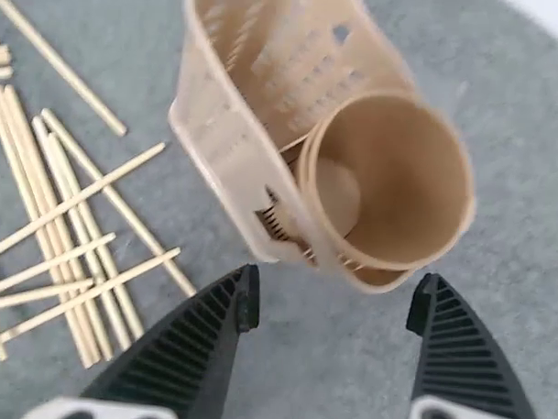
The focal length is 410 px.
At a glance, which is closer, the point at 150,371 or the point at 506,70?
the point at 150,371

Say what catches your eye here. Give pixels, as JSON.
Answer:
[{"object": "paper cup", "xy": [393, 183]}]

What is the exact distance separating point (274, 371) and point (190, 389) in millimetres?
252

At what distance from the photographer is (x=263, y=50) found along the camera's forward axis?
270 mm

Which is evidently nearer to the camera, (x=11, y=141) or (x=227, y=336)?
(x=227, y=336)

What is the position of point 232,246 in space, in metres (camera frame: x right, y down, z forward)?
(-0.036, 0.028, 0.316)

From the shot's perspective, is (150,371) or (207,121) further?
(207,121)

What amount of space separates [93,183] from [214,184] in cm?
8.1

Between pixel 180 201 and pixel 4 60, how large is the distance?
0.469 feet

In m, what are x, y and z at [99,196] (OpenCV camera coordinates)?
(-0.124, -0.009, 0.290)

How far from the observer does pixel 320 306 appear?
0.335 metres

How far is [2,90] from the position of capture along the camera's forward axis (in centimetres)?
27.5

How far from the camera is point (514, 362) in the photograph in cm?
39.2

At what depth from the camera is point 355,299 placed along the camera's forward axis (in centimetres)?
34.4

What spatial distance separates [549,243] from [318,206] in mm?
367

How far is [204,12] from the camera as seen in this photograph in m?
0.179

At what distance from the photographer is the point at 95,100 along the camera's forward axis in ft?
0.952

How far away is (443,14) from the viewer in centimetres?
39.1
